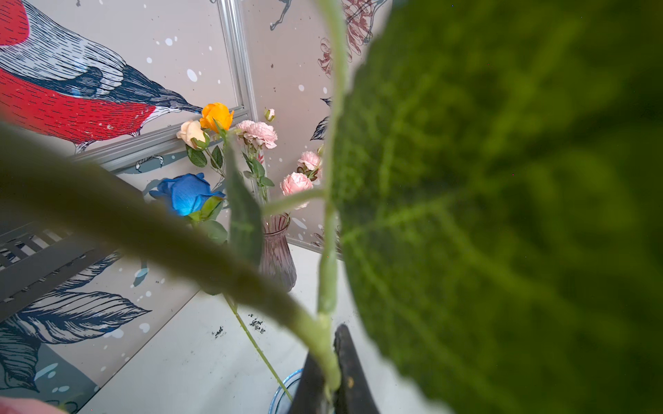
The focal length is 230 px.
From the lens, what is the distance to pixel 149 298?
571mm

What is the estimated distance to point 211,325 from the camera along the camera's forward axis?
595mm

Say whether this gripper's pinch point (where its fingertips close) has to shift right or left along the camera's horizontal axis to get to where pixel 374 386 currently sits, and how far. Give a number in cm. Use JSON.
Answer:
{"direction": "right", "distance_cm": 9.3}

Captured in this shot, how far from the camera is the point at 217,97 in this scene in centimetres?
63.1

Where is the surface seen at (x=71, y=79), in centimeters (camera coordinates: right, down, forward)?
(-42.6, -18.8, 38.3)

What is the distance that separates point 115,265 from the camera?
494 millimetres

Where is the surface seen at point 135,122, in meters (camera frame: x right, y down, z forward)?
(-0.397, -0.152, 0.476)

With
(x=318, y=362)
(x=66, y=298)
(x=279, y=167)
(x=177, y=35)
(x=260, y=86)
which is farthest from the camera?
(x=279, y=167)

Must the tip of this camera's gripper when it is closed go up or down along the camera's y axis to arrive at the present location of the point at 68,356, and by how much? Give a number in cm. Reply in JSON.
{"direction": "down", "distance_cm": 22.7}

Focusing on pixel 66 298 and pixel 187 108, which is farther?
pixel 187 108

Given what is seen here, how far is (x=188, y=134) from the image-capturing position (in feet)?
1.57

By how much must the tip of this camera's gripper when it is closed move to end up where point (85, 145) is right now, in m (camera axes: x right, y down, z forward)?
(-0.434, -0.144, 0.319)

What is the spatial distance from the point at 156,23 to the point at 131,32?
0.06 meters

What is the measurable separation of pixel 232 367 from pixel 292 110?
610 millimetres

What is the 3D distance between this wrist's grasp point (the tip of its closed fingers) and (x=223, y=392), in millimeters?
546

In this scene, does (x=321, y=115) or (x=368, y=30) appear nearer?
(x=368, y=30)

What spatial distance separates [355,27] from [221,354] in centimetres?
74.2

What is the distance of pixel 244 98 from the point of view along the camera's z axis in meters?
0.68

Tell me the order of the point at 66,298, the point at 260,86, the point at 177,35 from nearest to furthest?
the point at 66,298
the point at 177,35
the point at 260,86

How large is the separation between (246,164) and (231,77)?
241mm

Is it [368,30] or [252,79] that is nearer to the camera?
[368,30]

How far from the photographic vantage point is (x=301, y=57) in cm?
57.1

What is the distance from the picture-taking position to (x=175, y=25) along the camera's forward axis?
0.51m

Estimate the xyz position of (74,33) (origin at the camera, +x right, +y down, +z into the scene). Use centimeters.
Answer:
(-41.4, -25.4, 37.6)

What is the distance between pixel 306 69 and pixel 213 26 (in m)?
0.25

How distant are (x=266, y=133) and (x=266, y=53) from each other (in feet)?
0.69

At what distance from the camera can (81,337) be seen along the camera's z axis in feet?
1.51
